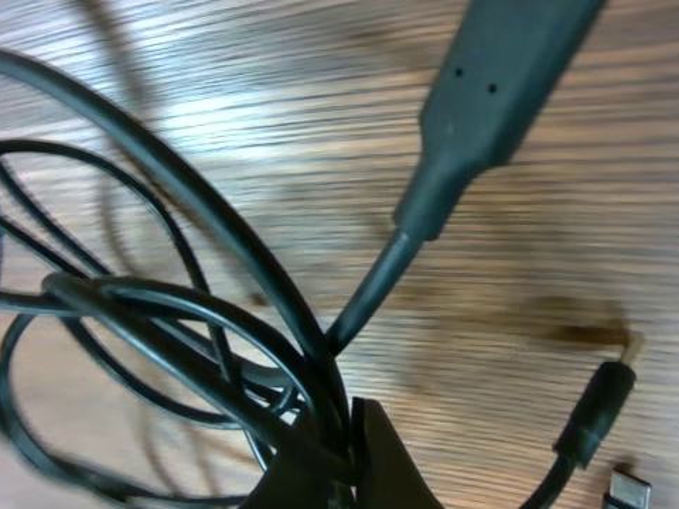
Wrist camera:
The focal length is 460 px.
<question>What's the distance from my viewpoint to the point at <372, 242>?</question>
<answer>Around 0.107 metres.</answer>
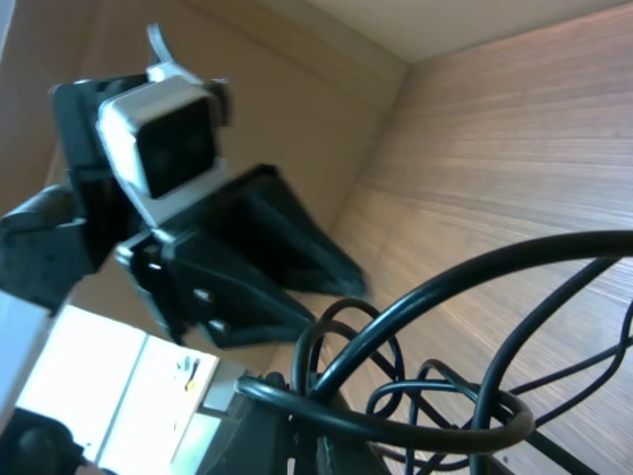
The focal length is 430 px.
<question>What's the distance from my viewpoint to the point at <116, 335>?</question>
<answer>Around 2.388 metres.</answer>
